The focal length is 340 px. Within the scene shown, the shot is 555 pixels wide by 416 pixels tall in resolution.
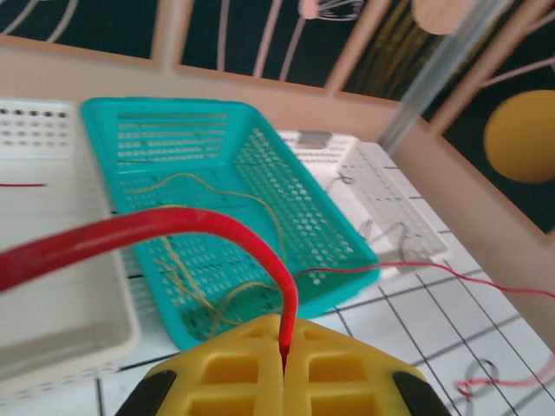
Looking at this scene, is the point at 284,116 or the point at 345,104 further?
the point at 345,104

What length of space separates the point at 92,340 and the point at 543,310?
2.526 feet

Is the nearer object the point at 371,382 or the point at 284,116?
the point at 371,382

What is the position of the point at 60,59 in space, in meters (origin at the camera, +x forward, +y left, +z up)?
(0.471, 0.299, 0.209)

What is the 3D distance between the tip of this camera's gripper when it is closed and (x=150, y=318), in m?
0.319

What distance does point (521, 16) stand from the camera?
0.662 metres

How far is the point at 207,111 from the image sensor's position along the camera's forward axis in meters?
0.515

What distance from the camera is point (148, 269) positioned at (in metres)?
0.294

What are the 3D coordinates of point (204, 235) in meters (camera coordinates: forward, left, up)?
(0.472, 0.099, -0.035)

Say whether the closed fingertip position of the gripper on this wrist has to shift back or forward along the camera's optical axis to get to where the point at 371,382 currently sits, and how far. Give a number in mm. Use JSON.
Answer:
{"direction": "back", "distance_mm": 32}

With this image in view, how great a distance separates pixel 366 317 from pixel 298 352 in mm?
452

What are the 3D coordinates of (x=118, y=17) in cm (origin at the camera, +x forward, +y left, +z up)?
(46.3, 21.5, 26.2)

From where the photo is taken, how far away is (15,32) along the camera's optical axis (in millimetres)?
430

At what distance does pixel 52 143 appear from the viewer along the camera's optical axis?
452 mm

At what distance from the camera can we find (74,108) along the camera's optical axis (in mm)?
433

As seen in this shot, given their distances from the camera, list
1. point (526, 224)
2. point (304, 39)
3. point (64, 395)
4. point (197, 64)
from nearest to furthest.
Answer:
point (64, 395), point (197, 64), point (304, 39), point (526, 224)

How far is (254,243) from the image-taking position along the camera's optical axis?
0.060 m

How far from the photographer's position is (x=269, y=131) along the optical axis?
0.526 m

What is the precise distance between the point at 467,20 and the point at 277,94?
44.2cm

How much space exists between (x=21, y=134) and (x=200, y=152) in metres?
0.236

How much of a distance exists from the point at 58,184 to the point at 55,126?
0.074 meters

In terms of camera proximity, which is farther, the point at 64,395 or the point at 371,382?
the point at 64,395

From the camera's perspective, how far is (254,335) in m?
0.082

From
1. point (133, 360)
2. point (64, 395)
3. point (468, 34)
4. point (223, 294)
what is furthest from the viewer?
point (468, 34)

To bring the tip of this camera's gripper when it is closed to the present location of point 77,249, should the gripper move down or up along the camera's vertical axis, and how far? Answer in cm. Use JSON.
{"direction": "up", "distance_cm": 3.0}

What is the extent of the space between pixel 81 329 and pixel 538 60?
2.807ft

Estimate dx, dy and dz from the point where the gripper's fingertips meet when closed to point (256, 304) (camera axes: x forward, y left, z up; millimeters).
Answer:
(333, 26, -84)
